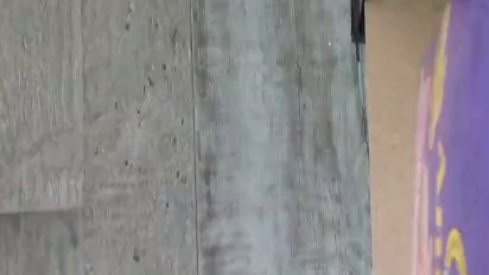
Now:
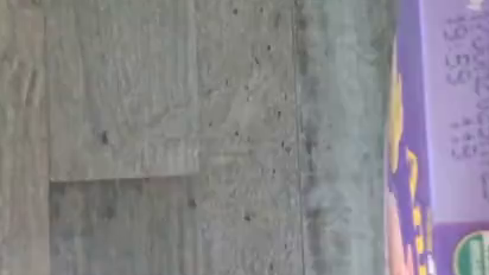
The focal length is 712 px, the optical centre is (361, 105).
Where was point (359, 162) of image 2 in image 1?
[262, 195]
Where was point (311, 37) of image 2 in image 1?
[212, 55]
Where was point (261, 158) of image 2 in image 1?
[154, 190]
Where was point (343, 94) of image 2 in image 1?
[246, 118]
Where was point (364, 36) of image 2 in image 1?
[271, 54]
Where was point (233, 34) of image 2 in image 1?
[124, 52]
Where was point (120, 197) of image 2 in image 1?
out of view
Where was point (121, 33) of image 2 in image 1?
[0, 51]
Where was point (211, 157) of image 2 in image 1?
[97, 189]
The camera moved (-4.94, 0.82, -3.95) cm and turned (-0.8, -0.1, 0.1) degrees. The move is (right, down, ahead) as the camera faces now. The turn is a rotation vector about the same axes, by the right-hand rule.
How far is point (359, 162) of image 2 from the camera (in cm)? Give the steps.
Same point in image 1: (262, 195)
Lens distortion: small
With the camera's turn undone = (262, 195) rotated by (0.8, 0.1, -0.1) degrees = (264, 185)
Disparity in x = 264 - 359 = -95 px
Pixels from centre = 264 - 361 = -97 px
Depth = (focal length × move right - pixels from centre × move ahead) / disparity = (712 × (-4.94) - (-97) × (-3.95)) / (-95) = (-3517.28 - 383.15) / (-95) = -3900.43 / (-95) = 41.1 cm
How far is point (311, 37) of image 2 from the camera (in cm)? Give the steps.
Same point in image 1: (212, 55)
Lens distortion: small
With the camera's turn undone = (212, 55) rotated by (0.8, 0.1, -0.1) degrees = (213, 45)
Disparity in x = 213 - 311 = -98 px
Pixels from centre = 213 - 361 = -148 px
Depth = (focal length × move right - pixels from centre × move ahead) / disparity = (712 × (-4.94) - (-148) × (-3.95)) / (-98) = (-3517.28 - 584.6) / (-98) = -4101.88 / (-98) = 41.9 cm
